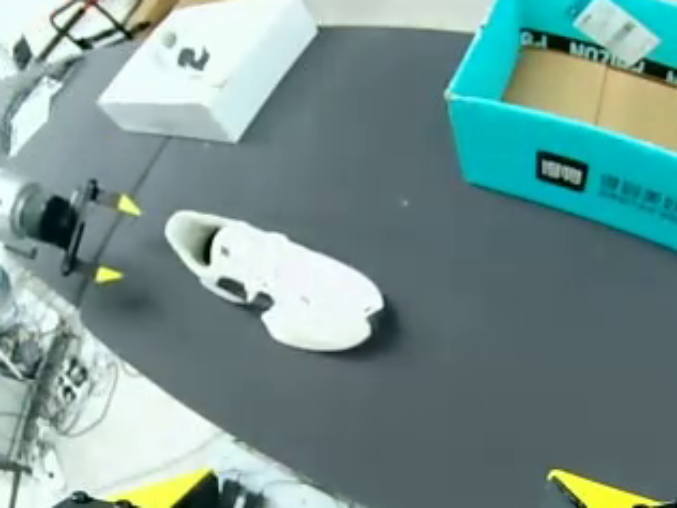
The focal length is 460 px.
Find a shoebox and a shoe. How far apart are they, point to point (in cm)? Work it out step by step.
Shoebox: pixel (206, 69), depth ≈ 74.9 cm
Shoe: pixel (322, 305), depth ≈ 47.6 cm
Gap in the image plane ≈ 55.5 cm
Depth gap = 74.9 - 47.6 = 27.3 cm
Total distance = √(gap in the image plane² + depth gap²) = √(55.5² + 27.3²) = 61.9 cm
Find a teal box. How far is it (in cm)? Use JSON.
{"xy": [568, 166], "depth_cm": 42.5}
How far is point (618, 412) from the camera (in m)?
0.43
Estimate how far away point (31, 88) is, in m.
1.14
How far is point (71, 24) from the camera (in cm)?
371.3
